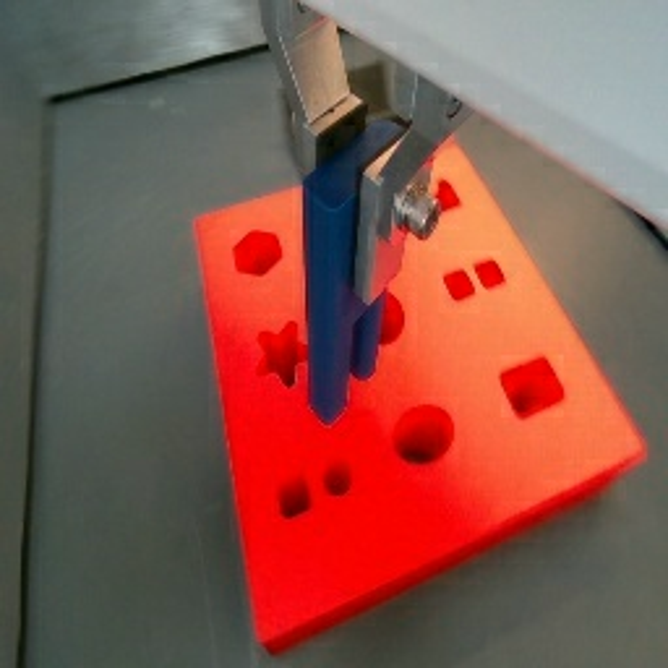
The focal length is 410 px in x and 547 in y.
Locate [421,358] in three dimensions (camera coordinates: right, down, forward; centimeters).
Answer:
(6.0, 1.0, 26.0)

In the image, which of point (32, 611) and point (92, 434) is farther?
point (92, 434)

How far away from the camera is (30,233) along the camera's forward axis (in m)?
0.37

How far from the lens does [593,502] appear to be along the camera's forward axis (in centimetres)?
26.9

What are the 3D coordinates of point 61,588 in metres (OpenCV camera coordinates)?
(-0.161, 0.115, 0.246)

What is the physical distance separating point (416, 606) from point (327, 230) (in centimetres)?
19.6

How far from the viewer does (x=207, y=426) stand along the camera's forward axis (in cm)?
29.3

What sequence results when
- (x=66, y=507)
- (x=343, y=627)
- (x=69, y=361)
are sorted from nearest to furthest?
(x=343, y=627), (x=66, y=507), (x=69, y=361)

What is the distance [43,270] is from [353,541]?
328 millimetres

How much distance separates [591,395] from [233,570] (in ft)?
0.77

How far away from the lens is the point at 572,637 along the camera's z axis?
0.771 ft

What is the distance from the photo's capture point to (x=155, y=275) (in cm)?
35.5

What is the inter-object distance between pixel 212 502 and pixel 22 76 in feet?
1.44

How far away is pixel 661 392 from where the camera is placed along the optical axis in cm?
30.5

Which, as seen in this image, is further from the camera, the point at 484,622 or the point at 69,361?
the point at 69,361

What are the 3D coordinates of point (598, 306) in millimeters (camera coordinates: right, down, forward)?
(229, -19, 340)

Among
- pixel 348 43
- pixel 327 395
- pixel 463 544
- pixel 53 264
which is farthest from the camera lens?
pixel 348 43

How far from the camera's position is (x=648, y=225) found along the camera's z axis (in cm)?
38.2

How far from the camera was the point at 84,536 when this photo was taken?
259 millimetres

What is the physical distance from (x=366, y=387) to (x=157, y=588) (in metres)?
0.16

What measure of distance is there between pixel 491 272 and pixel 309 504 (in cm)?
18.3

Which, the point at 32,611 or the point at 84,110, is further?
the point at 84,110

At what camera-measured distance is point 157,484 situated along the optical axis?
274 mm
